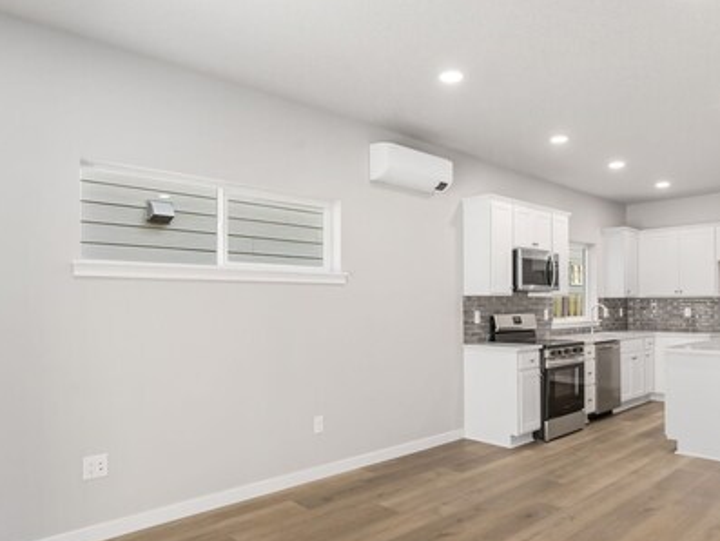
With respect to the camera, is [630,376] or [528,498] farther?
[630,376]

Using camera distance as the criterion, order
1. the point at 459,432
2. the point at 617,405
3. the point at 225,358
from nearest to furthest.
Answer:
the point at 225,358 → the point at 459,432 → the point at 617,405

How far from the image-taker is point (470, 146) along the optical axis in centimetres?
489

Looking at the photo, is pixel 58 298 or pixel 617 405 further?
pixel 617 405

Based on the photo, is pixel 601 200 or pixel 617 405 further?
pixel 601 200

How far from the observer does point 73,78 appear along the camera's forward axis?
119 inches

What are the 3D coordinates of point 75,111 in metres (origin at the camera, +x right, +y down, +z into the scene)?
(-1.50, -0.84, 3.02)

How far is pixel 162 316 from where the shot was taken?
3.21 meters

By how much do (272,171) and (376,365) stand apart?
1.67 m

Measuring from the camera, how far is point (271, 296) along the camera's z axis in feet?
12.1

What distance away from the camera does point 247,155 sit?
3639mm

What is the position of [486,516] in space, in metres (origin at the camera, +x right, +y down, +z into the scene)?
(0.76, 1.46, 3.07)

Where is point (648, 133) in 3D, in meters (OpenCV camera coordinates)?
(2.44, -1.15, 4.42)

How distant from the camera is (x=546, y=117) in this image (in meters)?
4.10

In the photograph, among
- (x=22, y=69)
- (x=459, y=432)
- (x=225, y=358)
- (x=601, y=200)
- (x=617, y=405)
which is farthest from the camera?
(x=601, y=200)

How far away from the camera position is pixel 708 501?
317 centimetres

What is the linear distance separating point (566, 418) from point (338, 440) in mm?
2349

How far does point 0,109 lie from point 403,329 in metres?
2.97

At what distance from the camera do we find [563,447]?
4487 millimetres

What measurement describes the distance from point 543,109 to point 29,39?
3199 mm

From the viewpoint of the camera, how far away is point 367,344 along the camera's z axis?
13.8ft

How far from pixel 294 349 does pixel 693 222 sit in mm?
5759

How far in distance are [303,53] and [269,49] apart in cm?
19
